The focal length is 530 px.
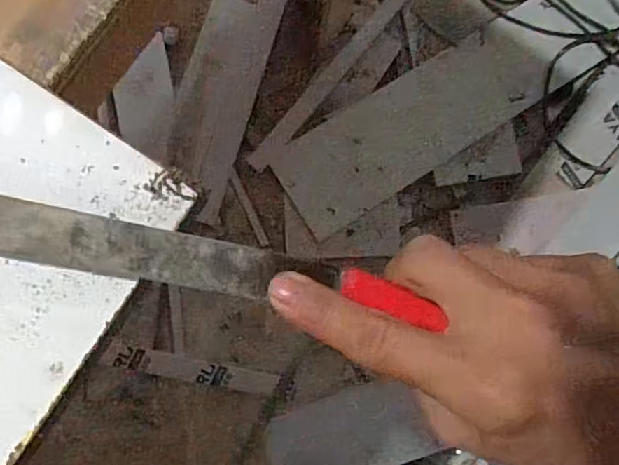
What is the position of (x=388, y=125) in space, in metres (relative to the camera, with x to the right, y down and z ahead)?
(0.154, -0.207, 1.033)

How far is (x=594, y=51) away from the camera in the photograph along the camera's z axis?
1.036 m

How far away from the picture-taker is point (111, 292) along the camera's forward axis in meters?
0.213

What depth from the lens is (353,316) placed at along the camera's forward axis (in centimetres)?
19.5

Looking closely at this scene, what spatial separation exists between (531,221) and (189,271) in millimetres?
873

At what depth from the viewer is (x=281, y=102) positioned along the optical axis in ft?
3.304

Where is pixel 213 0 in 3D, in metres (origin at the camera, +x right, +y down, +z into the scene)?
(-0.181, -0.435, 0.999)

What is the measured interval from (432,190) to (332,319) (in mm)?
862

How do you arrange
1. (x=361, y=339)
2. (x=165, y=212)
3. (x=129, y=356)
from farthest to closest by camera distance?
(x=129, y=356)
(x=165, y=212)
(x=361, y=339)

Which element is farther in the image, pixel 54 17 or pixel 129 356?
pixel 129 356

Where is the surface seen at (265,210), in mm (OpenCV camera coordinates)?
(-83, -42, 1009)

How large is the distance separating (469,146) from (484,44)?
0.661ft

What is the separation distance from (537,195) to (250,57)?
598 mm

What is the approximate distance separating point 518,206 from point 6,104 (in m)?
0.914

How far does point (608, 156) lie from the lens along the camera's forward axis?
3.272 ft

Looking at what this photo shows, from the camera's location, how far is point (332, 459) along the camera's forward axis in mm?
976

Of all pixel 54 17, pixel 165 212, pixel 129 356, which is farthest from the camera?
pixel 129 356

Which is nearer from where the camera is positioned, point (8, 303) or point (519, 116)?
point (8, 303)

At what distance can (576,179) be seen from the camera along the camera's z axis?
3.298 feet

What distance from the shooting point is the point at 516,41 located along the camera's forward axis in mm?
1044

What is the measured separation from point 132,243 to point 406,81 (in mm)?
915

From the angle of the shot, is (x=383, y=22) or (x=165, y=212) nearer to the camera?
(x=165, y=212)

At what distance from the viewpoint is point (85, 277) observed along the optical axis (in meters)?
0.214
